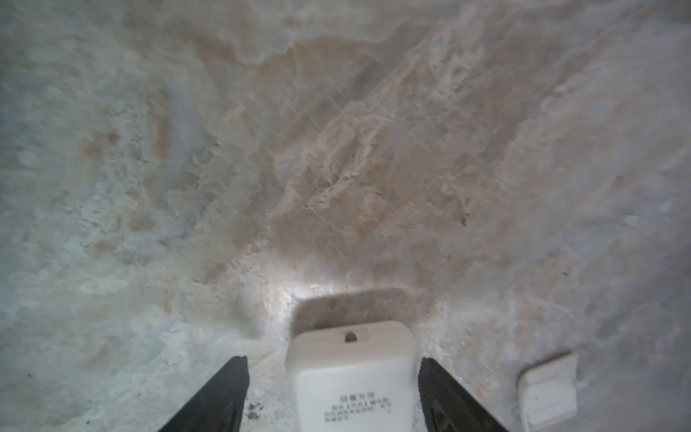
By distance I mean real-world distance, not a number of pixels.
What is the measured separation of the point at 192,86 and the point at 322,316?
0.09 meters

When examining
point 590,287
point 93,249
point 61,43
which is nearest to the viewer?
point 61,43

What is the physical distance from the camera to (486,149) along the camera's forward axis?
0.288ft

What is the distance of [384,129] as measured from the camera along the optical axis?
82 mm

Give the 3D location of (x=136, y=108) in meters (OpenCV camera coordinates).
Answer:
(-0.060, -0.035, 0.073)

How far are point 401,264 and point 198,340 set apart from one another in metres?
0.09

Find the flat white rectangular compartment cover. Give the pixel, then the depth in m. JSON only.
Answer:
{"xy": [550, 389], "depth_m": 0.135}

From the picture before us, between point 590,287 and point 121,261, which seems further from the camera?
point 590,287

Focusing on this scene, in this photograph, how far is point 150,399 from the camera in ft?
0.37

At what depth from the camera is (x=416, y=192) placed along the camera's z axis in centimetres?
9.1

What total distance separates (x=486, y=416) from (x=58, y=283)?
0.489 ft

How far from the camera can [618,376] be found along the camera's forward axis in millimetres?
140

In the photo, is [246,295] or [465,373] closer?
[246,295]

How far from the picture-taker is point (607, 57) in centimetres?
8.1

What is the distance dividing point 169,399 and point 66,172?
0.10 metres

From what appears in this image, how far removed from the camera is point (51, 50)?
0.219 ft

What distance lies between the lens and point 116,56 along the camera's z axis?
69 millimetres

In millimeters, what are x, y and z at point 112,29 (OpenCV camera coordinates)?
(-61, -52, 67)
